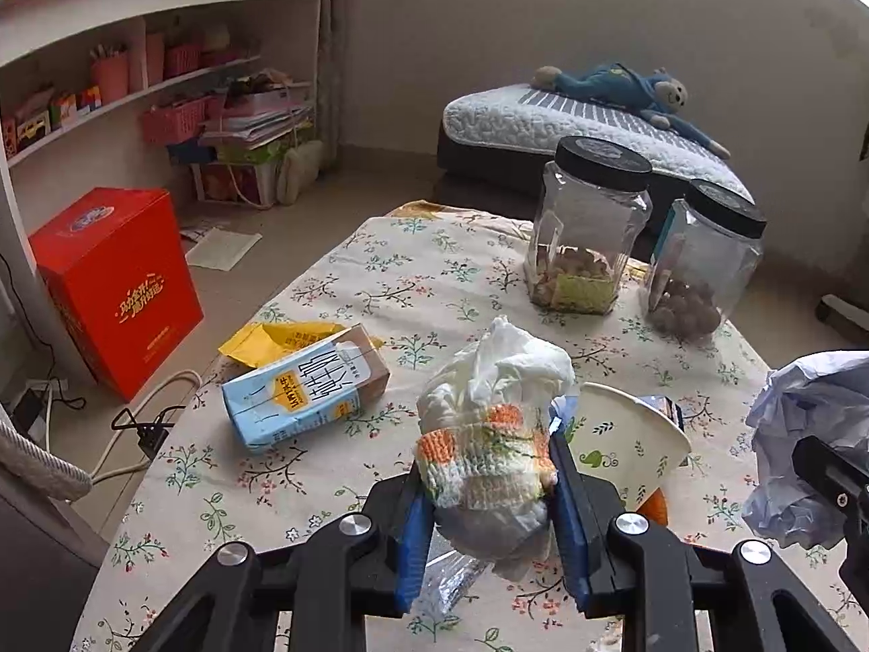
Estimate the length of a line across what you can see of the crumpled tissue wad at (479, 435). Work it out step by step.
Physical size ≈ 3.3 cm
Opposite edges: (419, 424), (547, 448)
Size in pixels = sqrt((547 - 419)^2 + (448 - 424)^2) = 130 px
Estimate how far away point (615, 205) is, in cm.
34.1
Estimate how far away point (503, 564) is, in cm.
9.8
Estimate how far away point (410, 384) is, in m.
0.326
